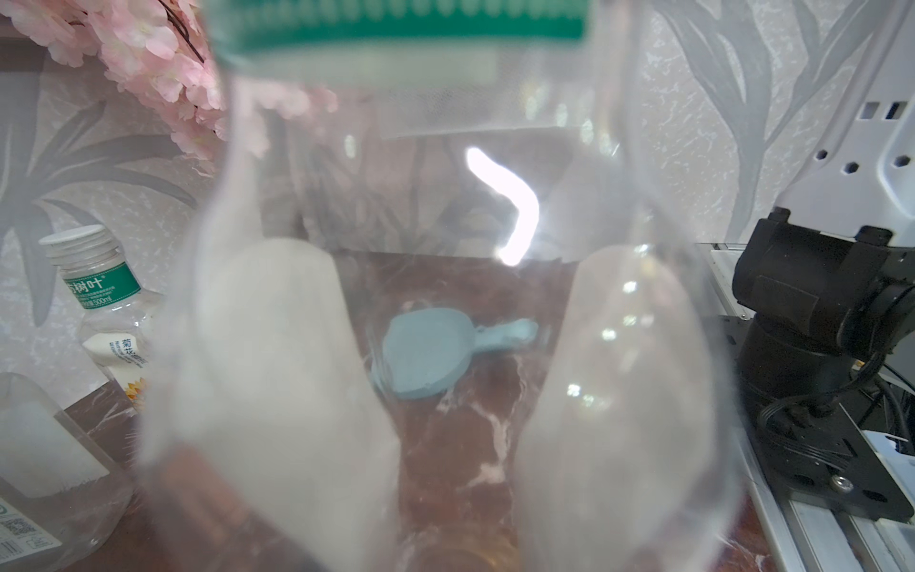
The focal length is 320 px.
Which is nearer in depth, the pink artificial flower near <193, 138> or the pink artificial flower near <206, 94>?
pink artificial flower near <206, 94>
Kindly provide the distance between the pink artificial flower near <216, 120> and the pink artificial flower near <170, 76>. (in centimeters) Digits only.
4.7
